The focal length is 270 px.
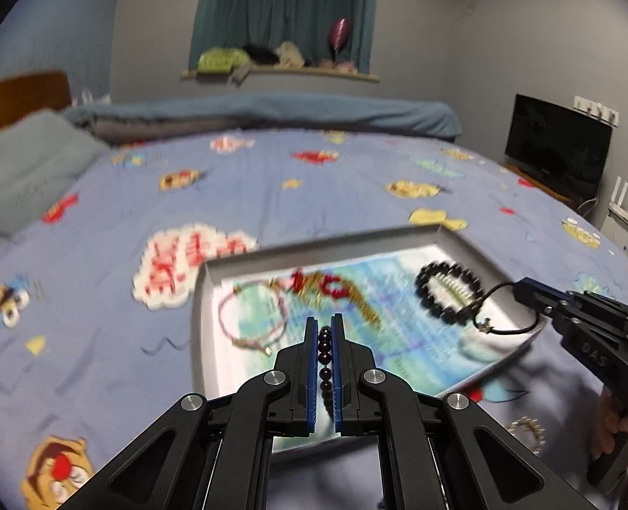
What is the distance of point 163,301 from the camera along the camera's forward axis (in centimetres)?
23.9

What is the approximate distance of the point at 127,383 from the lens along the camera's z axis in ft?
0.531

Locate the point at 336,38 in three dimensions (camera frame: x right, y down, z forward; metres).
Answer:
(0.197, -2.129, 1.997)

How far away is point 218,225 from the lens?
0.368 m

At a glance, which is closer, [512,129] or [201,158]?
[201,158]

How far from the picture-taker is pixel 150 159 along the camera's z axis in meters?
0.631

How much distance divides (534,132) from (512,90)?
0.418m

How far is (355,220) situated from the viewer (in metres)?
0.392

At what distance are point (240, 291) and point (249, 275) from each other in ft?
0.067

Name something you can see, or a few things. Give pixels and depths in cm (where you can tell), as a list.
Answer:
- bedsheet [282,180]: 52.7 cm
- dark bead bracelet [326,354]
- pale bead bracelet [527,429]
- grey tray [326,245]: 28.8 cm
- thin black cord bracelet [502,306]
- pink cord bracelet [251,315]

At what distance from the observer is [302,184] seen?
0.509 metres

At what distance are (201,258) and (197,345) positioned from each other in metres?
0.142

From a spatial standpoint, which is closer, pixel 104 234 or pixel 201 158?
pixel 104 234

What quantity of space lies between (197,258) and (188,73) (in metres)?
2.074

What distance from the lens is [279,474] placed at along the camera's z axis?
12.7cm

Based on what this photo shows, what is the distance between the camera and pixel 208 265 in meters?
0.256

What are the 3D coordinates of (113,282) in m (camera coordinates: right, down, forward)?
(-0.235, 0.031, 0.250)

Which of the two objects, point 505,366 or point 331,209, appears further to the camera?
point 331,209
